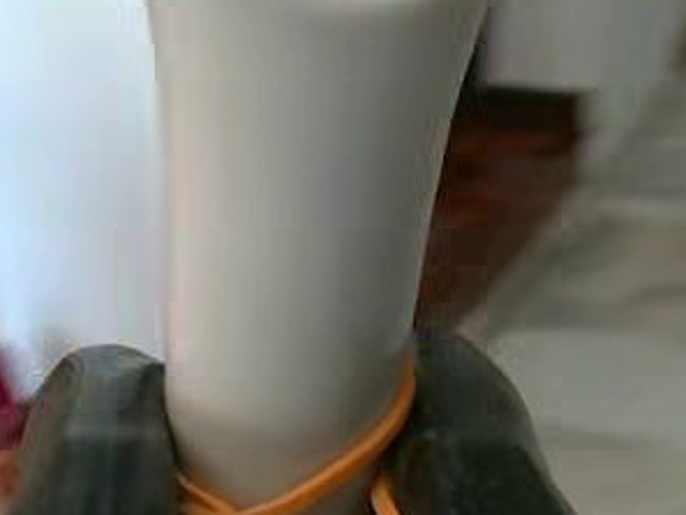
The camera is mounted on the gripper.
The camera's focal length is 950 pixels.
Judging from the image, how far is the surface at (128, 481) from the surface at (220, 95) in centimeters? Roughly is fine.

Estimated: 3 cm.

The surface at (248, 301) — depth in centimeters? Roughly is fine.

Roughly 7 cm from the viewpoint.

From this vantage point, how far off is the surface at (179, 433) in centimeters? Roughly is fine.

Roughly 8 cm from the viewpoint.

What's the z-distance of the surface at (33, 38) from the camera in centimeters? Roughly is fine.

Depth: 80 cm.

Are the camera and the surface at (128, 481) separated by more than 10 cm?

No

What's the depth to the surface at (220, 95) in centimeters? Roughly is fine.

That's 6 cm.

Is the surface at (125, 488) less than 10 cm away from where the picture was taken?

Yes

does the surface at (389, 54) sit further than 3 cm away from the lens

Yes

